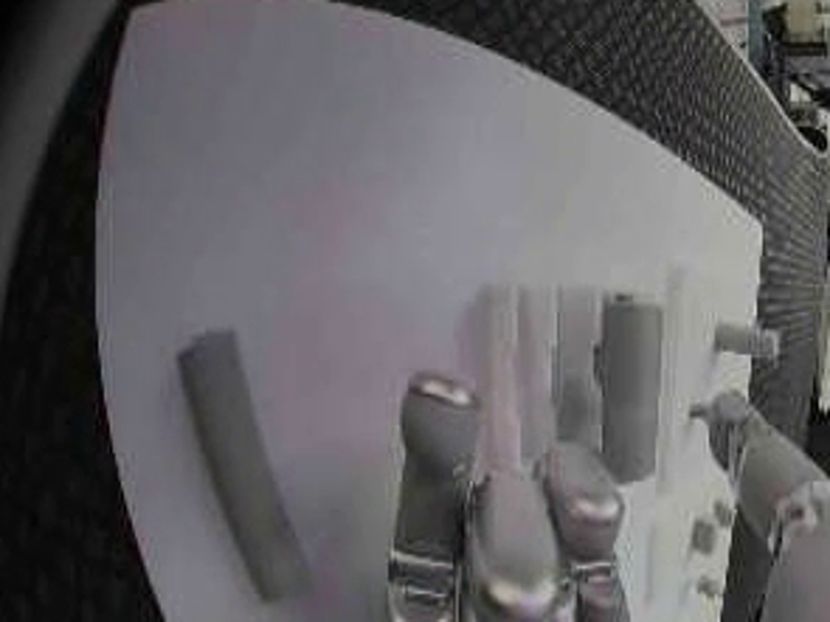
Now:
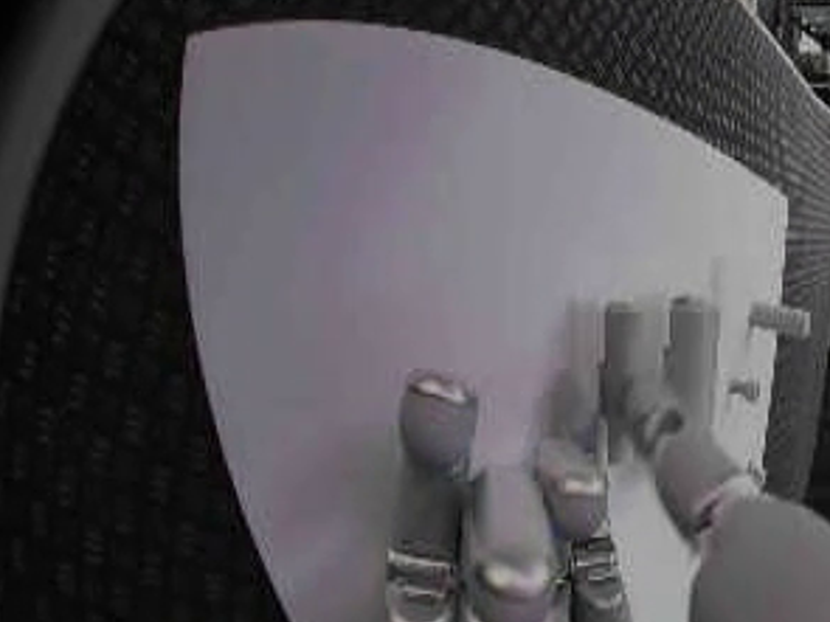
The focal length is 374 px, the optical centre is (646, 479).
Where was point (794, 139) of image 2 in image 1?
[772, 168]
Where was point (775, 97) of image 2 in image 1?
[751, 121]
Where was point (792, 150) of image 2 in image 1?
[769, 179]
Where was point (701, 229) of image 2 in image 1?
[661, 237]
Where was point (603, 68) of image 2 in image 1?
[551, 57]
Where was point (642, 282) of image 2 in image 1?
[587, 281]
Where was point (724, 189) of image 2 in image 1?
[689, 201]
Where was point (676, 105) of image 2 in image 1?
[635, 107]
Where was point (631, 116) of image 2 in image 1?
[581, 108]
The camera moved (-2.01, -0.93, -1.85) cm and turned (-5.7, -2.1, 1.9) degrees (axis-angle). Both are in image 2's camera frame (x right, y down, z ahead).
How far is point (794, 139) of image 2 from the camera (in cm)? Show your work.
In image 1: (772, 168)
Lens distortion: too large to triangulate
Estimated depth: about 29.9 cm
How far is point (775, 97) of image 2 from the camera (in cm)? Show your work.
In image 1: (751, 121)
Lens distortion: too large to triangulate
Estimated depth: about 24.5 cm
